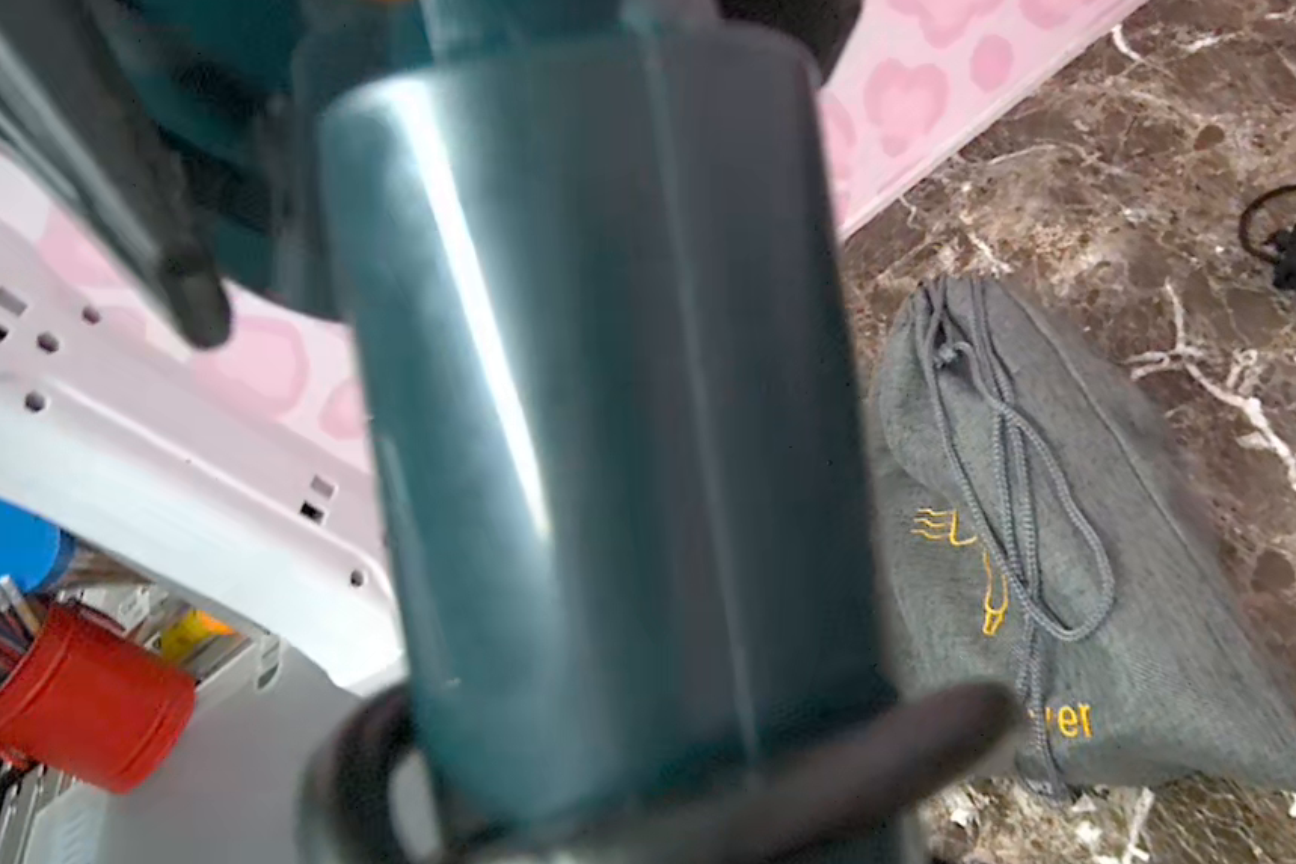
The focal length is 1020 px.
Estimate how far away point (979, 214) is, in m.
0.60
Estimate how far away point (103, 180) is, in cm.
7.4
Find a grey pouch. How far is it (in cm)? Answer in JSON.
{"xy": [1059, 588], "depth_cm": 34.5}
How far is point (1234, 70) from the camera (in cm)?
56.1
